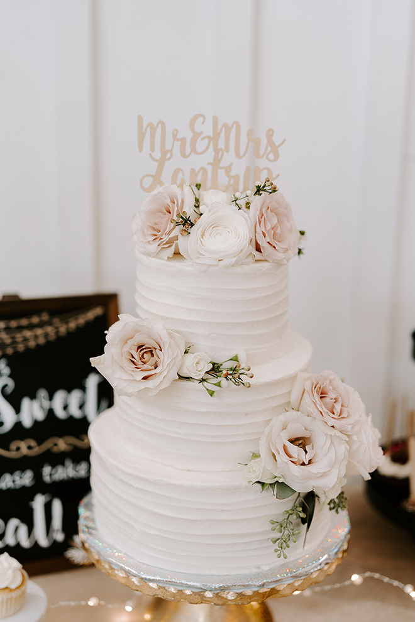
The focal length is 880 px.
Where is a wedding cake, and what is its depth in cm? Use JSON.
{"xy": [218, 395], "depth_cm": 83.8}
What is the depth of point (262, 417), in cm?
85.8
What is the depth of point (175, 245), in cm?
86.9
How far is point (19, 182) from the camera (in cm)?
112.6
